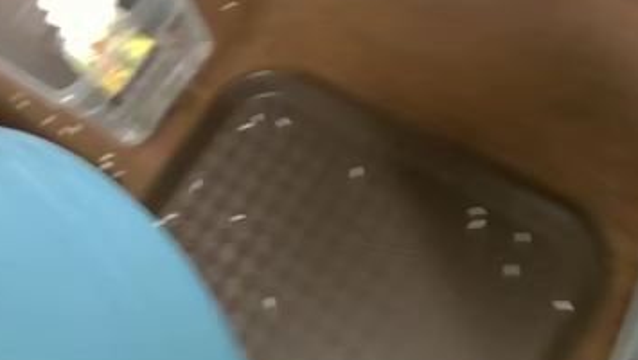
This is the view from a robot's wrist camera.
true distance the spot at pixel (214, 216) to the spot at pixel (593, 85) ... 10.8 inches
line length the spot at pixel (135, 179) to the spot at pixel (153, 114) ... 2.1 inches
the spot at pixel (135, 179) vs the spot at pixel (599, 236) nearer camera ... The spot at pixel (599, 236)
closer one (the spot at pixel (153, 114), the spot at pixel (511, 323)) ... The spot at pixel (511, 323)
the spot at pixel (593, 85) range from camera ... 15.7 inches
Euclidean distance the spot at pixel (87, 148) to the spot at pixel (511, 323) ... 13.7 inches
